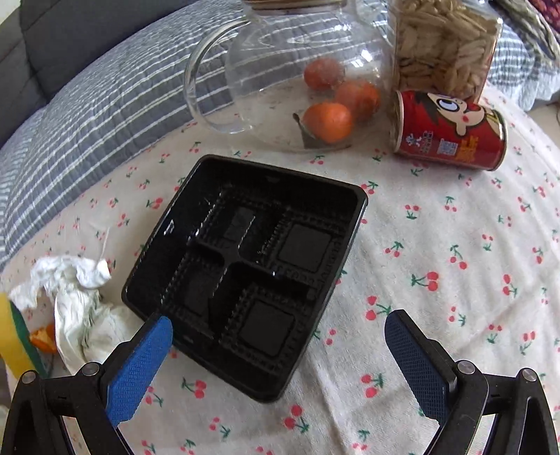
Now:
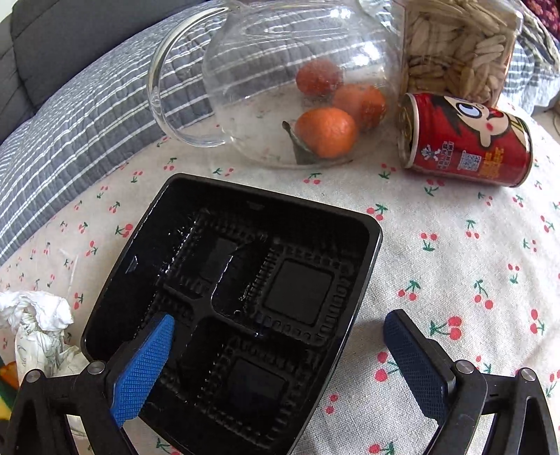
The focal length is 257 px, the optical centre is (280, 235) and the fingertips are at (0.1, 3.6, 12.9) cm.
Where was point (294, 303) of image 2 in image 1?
[301, 255]
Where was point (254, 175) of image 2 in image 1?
[268, 157]
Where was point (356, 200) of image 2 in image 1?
[352, 177]
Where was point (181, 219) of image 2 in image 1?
[209, 192]
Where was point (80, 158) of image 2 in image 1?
[107, 142]
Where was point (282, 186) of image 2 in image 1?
[292, 166]
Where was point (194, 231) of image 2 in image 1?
[219, 202]
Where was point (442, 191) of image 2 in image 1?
[426, 172]
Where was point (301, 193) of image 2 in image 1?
[308, 171]
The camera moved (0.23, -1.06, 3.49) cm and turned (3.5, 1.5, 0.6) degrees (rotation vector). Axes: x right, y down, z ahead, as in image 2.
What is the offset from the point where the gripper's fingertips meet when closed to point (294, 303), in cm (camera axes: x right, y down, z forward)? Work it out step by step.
Match in image 1: (301, 255)
Lens distortion: small
With the camera's turn undone = (301, 255) rotated by (-3.5, -1.5, -0.6) degrees = (295, 271)
Disparity in y = 271 - 303 = -32 px
Pixels from centre = 271 - 235 = 36 px
Depth = (focal length × move down - pixels from centre × move ahead) / disparity = (257 × (-1.06) - 36 × 3.49) / (-32) = (-272.42 - 125.64) / (-32) = -398.06 / (-32) = 12.4 cm
Right of the camera = (x - centre x) × depth / focal length = (294 - 280) × 12.4 / 257 = 0.7 cm
Down from the camera = (y - centre y) × depth / focal length = (303 - 235) × 12.4 / 257 = 3.3 cm
From the fingertips = (right, down, depth) - fingertips = (0.7, 3.3, 12.4) - (0.1, 3.6, 12.9) = (0.6, -0.3, -0.5) cm
Is that point where the fingertips would close? yes
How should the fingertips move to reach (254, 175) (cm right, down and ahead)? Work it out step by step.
Match in image 1: (268, 157)
Lens distortion: small
With the camera's turn undone = (268, 157) rotated by (-3.5, -1.5, -0.6) degrees = (261, 174)
Disparity in x = 261 - 254 = 7 px, too small to triangulate
Estimated depth ≈ 16.4 cm
Right of the camera = (x - centre x) × depth / focal length = (254 - 280) × 16.4 / 257 = -1.7 cm
Down from the camera = (y - centre y) × depth / focal length = (175 - 235) × 16.4 / 257 = -3.8 cm
From the fingertips = (right, down, depth) - fingertips = (-1.7, -3.8, 16.4) - (0.1, 3.6, 12.9) = (-1.8, -7.4, 3.5) cm
Is that point where the fingertips would close? no
